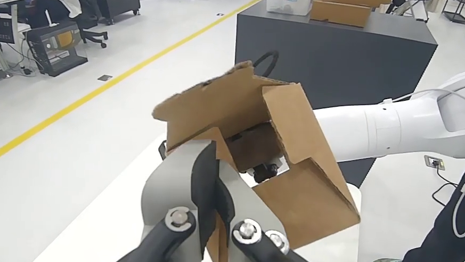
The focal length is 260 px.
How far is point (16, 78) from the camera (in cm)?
261.3
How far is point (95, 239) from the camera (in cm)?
54.3
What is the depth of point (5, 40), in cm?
252.5
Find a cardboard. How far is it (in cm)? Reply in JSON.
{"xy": [352, 15], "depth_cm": 92.6}
